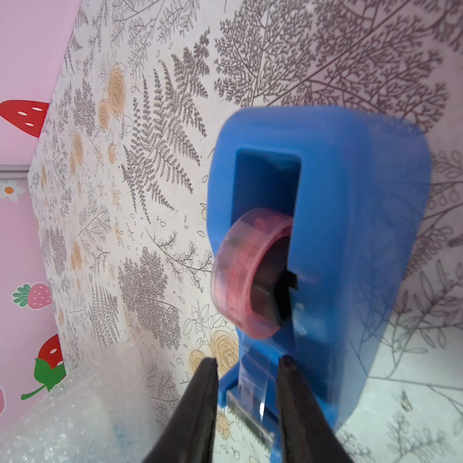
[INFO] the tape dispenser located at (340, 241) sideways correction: Right by 0.021 meters.
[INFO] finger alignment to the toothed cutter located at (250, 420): Right by 0.001 meters / down by 0.017 meters.
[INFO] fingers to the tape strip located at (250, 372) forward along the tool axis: 0.009 meters.
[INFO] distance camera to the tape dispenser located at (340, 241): 0.059 meters.
